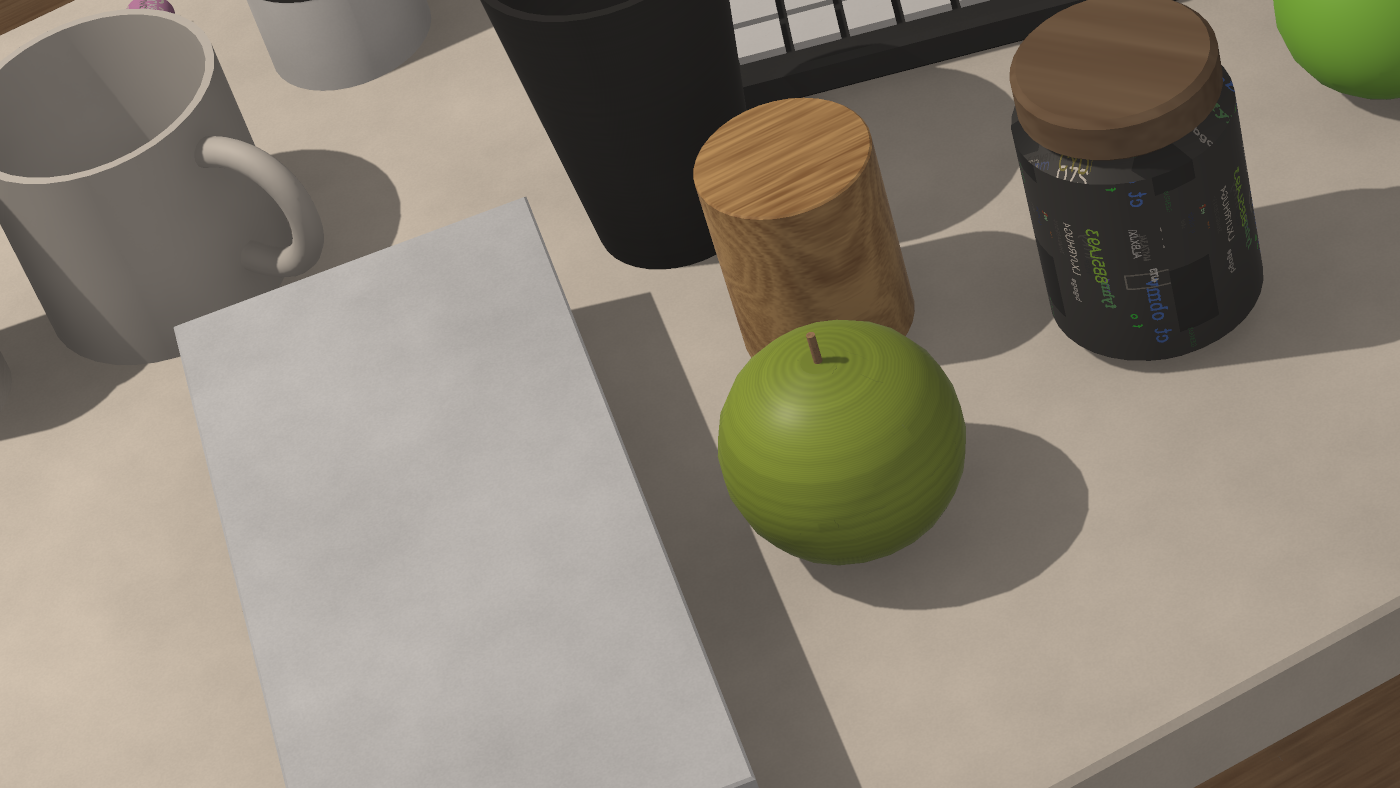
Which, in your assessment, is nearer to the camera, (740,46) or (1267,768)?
(740,46)

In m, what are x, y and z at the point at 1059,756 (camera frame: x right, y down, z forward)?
(0.096, 0.097, 0.876)

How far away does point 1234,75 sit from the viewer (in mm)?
1056

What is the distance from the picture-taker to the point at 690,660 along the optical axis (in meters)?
0.863

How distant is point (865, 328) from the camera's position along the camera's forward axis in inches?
36.32

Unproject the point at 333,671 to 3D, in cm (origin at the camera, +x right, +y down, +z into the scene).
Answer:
(-10.0, 7.5, 89.1)

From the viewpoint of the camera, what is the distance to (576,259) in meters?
1.068

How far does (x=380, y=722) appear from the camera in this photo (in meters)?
0.873

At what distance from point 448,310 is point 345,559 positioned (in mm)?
100

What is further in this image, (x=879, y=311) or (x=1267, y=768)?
(x=1267, y=768)

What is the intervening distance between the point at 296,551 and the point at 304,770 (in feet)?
0.270

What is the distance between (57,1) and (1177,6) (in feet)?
5.532

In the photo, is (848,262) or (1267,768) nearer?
(848,262)

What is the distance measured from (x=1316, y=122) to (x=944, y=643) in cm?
23.2

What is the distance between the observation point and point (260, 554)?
93.0cm

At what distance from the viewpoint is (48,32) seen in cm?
108.9

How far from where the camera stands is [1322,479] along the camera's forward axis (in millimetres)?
924

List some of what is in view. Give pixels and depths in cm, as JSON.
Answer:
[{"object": "jar", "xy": [1135, 178], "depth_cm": 91.7}]
